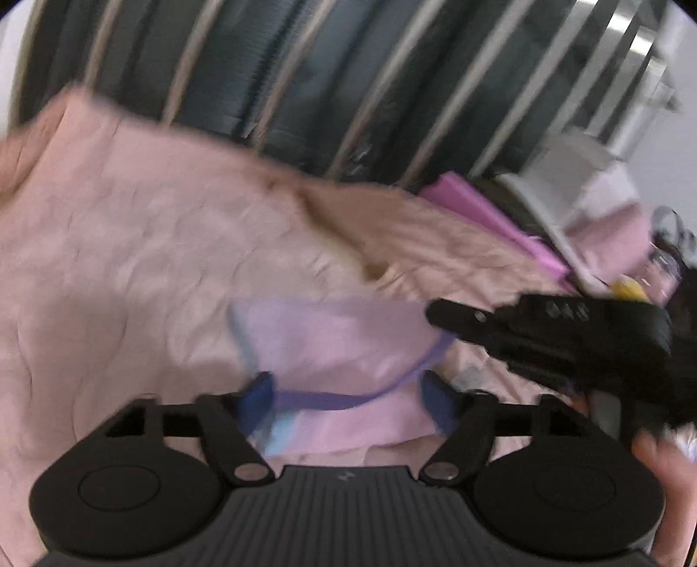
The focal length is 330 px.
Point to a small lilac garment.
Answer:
[340,340]

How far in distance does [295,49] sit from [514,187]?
0.472m

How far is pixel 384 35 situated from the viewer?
1.249 ft

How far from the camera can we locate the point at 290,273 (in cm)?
36.6

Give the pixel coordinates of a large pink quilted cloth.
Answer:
(131, 244)

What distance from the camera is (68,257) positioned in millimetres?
236

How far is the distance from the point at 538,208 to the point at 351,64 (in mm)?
416

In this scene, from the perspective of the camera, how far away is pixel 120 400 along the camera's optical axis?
169 millimetres

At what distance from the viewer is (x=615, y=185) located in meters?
0.402

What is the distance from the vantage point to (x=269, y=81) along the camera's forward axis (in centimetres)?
38.1

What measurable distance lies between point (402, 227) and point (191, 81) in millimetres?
350

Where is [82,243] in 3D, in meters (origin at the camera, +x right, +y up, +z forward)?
(-0.281, 0.058, 0.258)

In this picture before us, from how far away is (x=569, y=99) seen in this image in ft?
1.704

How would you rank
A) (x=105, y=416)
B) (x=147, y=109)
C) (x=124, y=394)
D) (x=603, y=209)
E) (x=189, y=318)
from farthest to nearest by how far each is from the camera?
(x=603, y=209), (x=147, y=109), (x=189, y=318), (x=124, y=394), (x=105, y=416)

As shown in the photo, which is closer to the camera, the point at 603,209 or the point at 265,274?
the point at 265,274

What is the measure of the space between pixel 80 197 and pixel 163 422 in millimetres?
363

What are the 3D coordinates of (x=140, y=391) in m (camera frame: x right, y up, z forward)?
(-0.140, -0.063, 0.182)

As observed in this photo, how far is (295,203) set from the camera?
42.6 centimetres

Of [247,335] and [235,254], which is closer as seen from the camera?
[247,335]

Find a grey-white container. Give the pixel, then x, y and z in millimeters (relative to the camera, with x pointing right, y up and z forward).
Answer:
[580, 196], at (408, 177, 447)
